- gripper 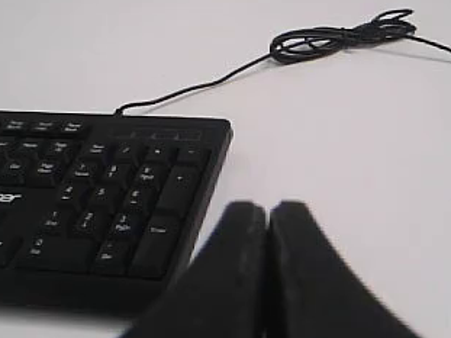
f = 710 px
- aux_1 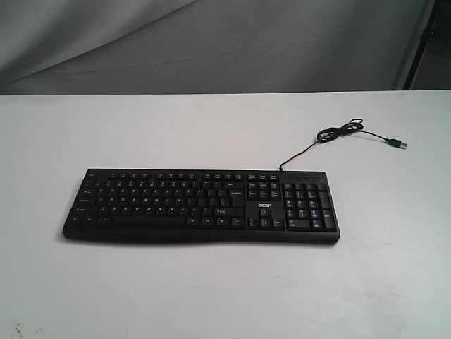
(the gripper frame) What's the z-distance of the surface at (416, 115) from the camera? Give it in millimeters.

454 millimetres

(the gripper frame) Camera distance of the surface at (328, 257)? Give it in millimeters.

97 millimetres

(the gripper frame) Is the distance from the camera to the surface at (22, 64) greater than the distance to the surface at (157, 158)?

yes

